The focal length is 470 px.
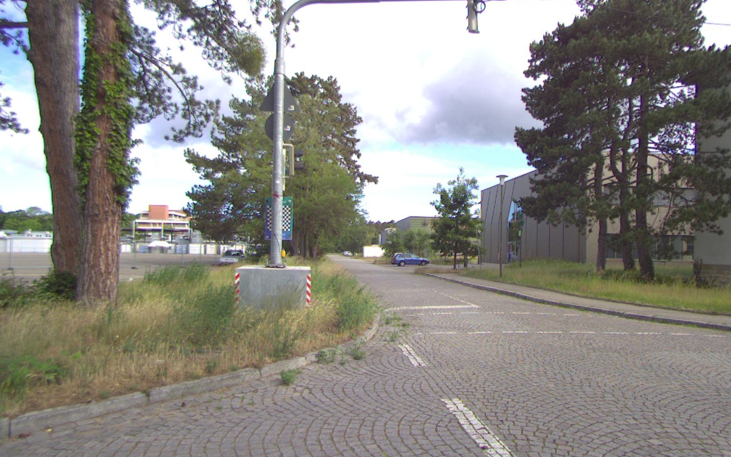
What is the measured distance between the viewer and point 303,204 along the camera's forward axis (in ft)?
128

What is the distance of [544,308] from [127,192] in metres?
10.6

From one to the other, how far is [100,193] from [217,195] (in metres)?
32.5

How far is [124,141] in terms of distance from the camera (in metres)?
8.85

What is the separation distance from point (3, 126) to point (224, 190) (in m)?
26.9

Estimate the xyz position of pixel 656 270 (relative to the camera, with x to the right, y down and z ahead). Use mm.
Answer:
(17846, 2492, 28478)

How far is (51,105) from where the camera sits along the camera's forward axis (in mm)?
9123

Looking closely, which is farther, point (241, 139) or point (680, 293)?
point (241, 139)

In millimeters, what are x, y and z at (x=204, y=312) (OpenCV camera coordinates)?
(-2534, 1262, 7407)

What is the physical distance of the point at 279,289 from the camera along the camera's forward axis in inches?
340

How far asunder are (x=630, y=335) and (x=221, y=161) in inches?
1716

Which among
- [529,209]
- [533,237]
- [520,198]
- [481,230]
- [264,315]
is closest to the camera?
[264,315]

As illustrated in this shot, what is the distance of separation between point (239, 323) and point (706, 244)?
96.8ft

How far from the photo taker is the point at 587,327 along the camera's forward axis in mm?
9503

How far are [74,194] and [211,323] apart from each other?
15.9 feet

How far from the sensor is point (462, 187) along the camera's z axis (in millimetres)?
36120

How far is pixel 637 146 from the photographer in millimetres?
27234

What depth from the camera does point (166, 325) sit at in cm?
661

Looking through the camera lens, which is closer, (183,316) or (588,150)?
(183,316)

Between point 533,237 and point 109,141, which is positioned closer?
point 109,141

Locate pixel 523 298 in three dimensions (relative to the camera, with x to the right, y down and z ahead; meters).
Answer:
(5.41, 2.31, 15.95)

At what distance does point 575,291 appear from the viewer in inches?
659

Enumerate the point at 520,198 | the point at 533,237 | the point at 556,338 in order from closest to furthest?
the point at 556,338, the point at 520,198, the point at 533,237
